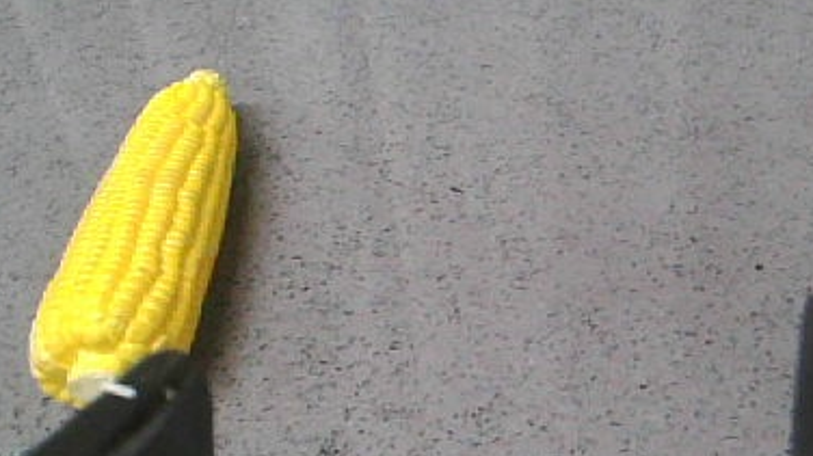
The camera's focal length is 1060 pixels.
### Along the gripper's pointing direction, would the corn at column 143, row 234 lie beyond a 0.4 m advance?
nope

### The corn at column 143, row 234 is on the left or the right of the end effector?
left

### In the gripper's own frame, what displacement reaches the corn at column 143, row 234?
0.122 m to the left; 0.090 m down; 0.228 m forward

